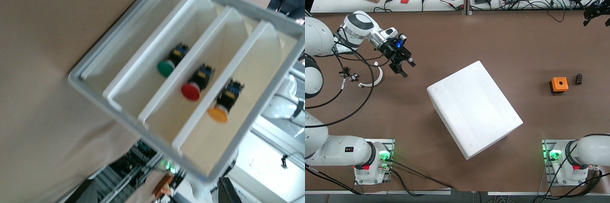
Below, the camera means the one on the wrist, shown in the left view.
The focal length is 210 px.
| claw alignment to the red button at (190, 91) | 5 cm right, 7 cm up |
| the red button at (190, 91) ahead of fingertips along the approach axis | 23 cm |
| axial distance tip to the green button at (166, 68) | 25 cm |
